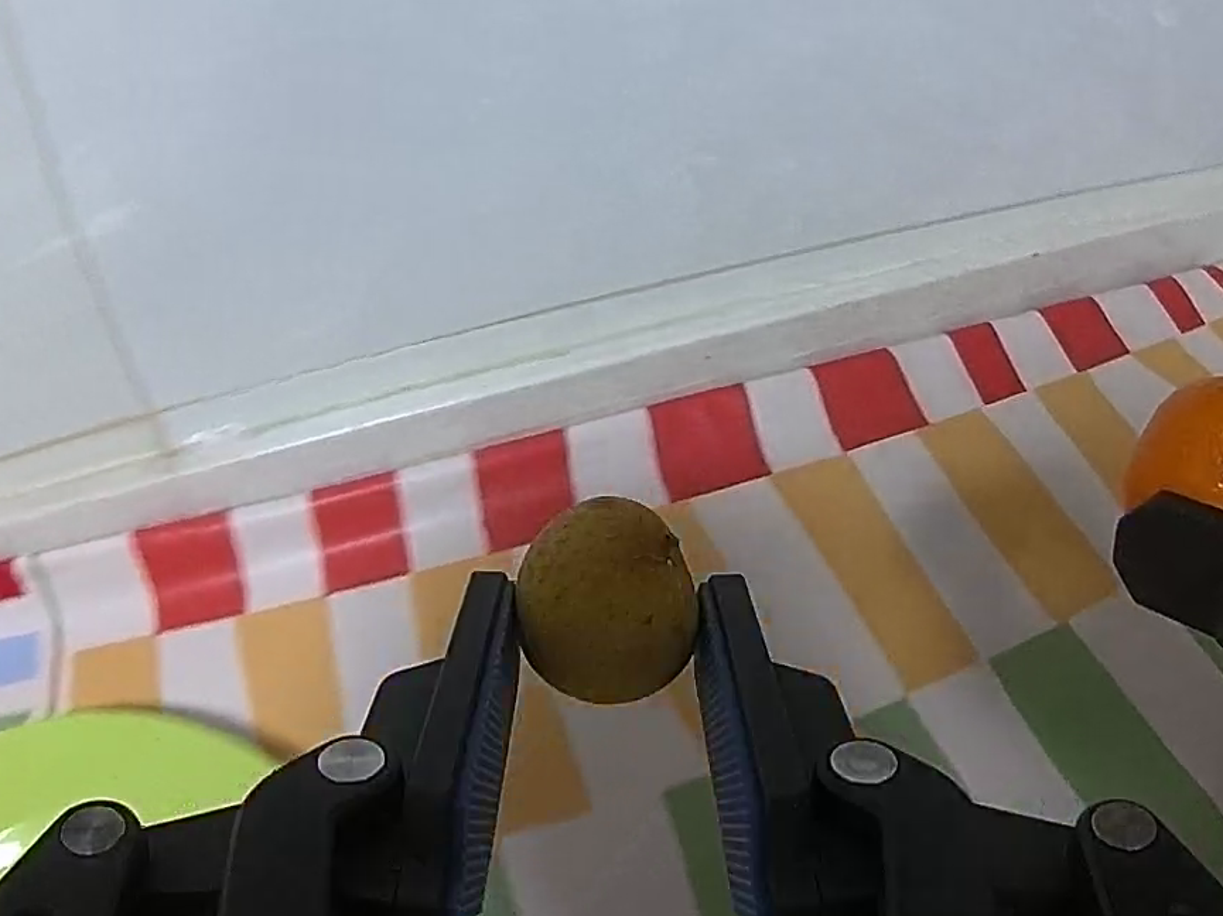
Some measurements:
Suppose you trimmed away the right half of the picture. Would most of the striped cloth at (898, 592) remain?
Answer: No.
To move the striped cloth at (898, 592) toward the middle of the image, do I slide it right or left?
Answer: Left.
